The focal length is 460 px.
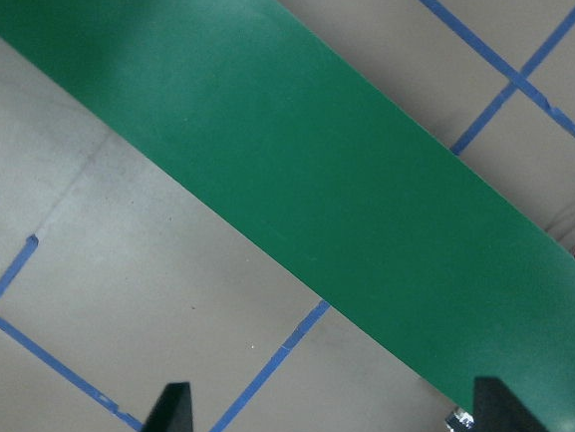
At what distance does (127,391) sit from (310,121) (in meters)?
0.314

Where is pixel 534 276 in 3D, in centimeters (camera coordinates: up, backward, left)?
(-4.7, -35.5, -19.1)

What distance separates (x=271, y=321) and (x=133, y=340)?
0.439ft

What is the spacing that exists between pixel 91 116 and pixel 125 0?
12.0 centimetres

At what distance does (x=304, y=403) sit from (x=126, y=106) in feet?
1.026

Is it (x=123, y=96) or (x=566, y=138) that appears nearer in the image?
(x=123, y=96)

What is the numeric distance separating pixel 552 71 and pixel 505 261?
0.601 feet

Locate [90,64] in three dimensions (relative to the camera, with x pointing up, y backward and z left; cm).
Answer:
(11.1, -34.2, 14.4)

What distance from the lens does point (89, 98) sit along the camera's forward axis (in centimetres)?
34.5

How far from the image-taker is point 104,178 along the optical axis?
42.6 centimetres

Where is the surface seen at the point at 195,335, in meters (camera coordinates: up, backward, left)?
(-0.114, -0.442, 0.087)

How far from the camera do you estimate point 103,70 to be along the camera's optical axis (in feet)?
1.125

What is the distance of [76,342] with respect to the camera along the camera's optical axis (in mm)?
446

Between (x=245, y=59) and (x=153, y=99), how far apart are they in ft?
0.242

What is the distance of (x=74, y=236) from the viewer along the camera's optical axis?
0.434 meters

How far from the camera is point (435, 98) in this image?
41.1 cm

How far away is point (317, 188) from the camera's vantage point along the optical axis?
35.2cm

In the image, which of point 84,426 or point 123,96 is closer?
point 123,96

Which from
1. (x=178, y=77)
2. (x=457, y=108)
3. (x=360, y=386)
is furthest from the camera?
(x=360, y=386)

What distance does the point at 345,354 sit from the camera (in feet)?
1.445

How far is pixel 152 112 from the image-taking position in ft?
1.137

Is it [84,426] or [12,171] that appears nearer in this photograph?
[12,171]

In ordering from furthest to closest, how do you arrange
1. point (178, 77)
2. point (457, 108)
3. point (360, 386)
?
1. point (360, 386)
2. point (457, 108)
3. point (178, 77)
